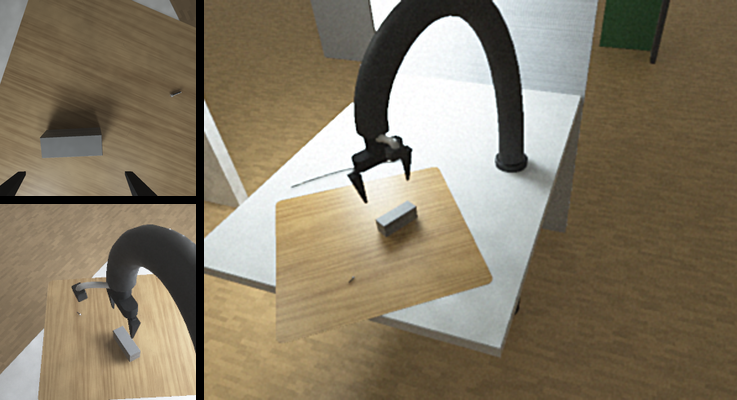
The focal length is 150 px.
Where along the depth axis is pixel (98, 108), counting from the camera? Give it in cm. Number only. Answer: 26.0
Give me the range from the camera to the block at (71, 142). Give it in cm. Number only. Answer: 22.7
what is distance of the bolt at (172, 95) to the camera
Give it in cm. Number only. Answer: 25.8
